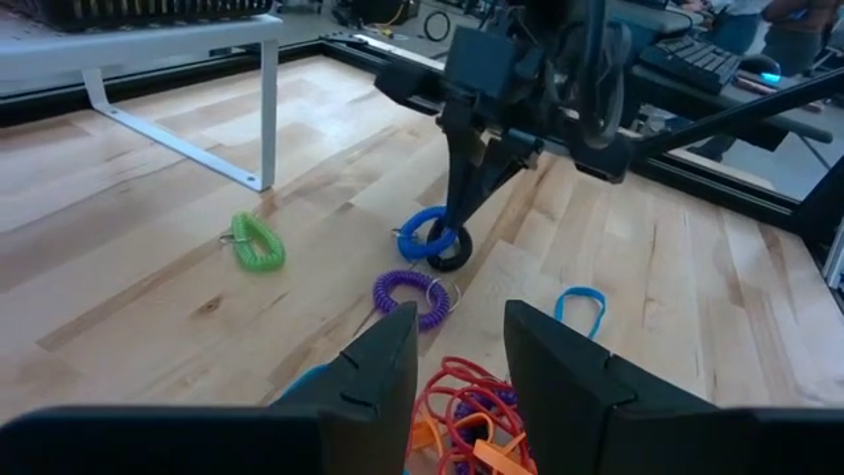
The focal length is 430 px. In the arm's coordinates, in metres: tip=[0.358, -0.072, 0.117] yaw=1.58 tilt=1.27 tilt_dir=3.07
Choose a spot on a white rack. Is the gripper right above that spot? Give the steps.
White rack: pixel (42, 52)
Going straight down, the gripper lands: below the image
Offset right in the image: about -0.178 m
Offset up in the image: about 0.120 m
Image right, in the arm's axes = (cos(yaw), sin(yaw)) = (cos(1.58), sin(1.58)) = (-0.009, 1.000)
Image up, in the arm's axes = (-sin(yaw), cos(yaw)) = (-1.000, -0.009)
Move = offset right * image right + offset up * image up = -0.178 * (-0.009, 1.000) + 0.120 * (-1.000, -0.009) = (-0.118, -0.179) m
Goal = tip + move = (0.358, -0.072) + (-0.118, -0.179) = (0.240, -0.251) m
Distance to move = sqrt((-0.118)^2 + (-0.179)^2) = 0.214 m
Lined up (within 0.02 m)? 0.214 >= 0.02, so no
